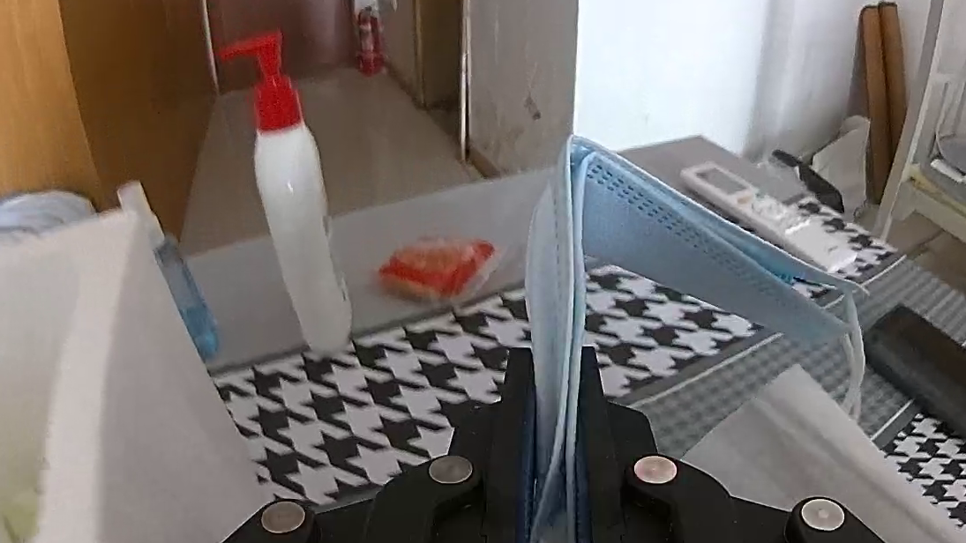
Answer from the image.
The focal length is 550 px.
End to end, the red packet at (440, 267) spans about 8.1 cm.
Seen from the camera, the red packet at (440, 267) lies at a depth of 37.6 cm.
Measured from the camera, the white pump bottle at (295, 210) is 27.6 cm away.
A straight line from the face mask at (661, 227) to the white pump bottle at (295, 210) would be 22.0 cm long.
